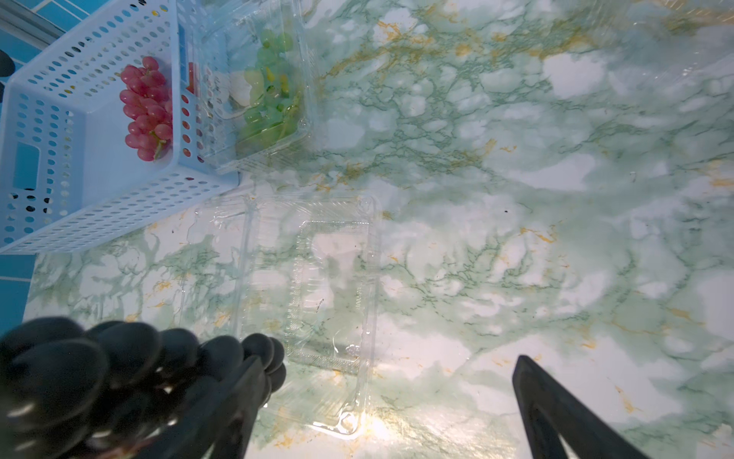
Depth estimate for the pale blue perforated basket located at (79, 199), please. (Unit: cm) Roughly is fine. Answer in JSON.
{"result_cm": 40}
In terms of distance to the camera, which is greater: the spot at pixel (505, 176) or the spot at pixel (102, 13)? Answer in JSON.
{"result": "spot at pixel (102, 13)"}
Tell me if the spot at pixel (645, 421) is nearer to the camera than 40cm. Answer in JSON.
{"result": true}
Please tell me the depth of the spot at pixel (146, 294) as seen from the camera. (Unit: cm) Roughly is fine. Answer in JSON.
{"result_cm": 33}
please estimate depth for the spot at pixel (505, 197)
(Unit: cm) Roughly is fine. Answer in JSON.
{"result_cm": 23}
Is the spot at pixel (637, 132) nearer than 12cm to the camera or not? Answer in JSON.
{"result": false}
